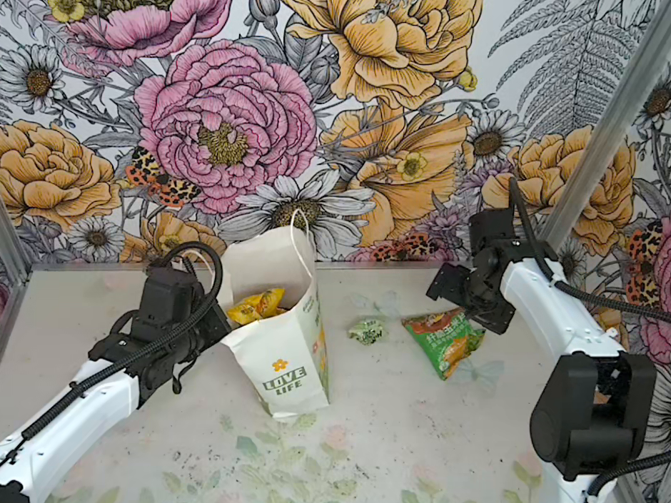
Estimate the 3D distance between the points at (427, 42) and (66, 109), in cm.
64.2
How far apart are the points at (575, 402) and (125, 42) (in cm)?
84.0
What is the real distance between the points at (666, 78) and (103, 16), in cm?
92.1
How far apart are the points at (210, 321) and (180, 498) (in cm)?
32.8
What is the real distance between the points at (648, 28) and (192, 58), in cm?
74.6
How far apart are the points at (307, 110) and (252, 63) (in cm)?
13.0
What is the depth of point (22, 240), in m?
1.221
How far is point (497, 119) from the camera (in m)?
1.005
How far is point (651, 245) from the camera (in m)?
0.926
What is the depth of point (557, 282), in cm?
64.6
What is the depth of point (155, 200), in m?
1.139
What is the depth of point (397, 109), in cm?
99.0
